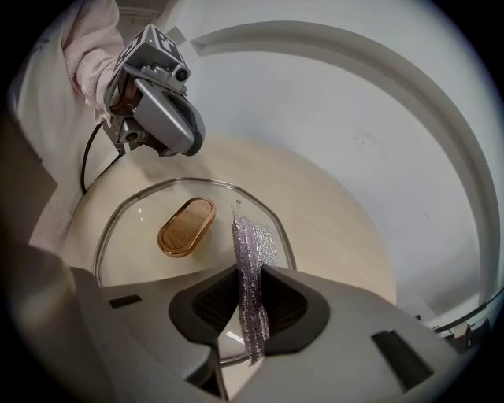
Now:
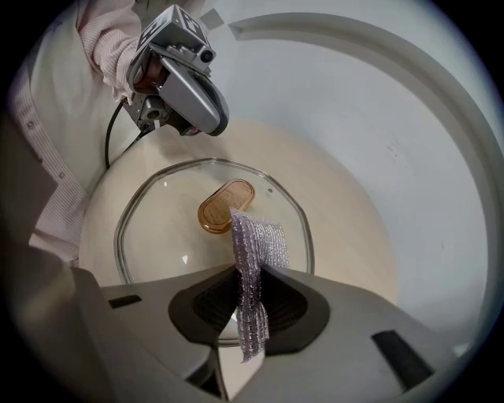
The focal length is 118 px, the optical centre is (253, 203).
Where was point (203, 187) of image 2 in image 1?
[173, 207]
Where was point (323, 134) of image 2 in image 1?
[291, 139]
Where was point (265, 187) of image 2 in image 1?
[234, 199]
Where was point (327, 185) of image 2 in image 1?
[300, 187]
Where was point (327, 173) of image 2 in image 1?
[299, 176]
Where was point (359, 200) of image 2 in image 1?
[334, 195]
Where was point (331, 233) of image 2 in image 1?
[309, 232]
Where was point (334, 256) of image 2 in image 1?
[316, 255]
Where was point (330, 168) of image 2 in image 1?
[301, 170]
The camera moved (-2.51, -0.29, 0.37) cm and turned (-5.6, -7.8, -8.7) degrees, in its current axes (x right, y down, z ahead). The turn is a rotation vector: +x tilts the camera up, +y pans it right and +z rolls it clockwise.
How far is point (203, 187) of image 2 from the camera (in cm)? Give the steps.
Same point in image 1: (173, 207)
Lens distortion: too large to triangulate
Depth by eye ≈ 21.0 cm
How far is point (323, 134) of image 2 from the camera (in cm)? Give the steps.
Same point in image 1: (291, 139)
Lens distortion: too large to triangulate
Depth by eye ≈ 61.2 cm
